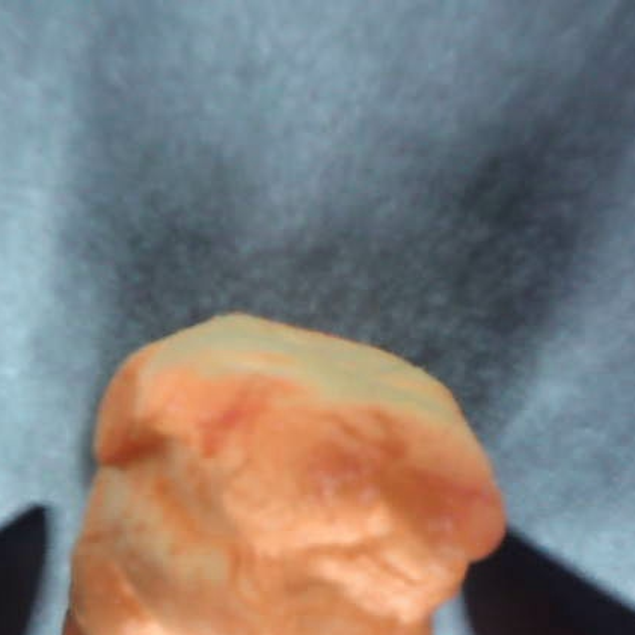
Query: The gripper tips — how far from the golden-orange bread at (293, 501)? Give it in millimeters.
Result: about 46 millimetres
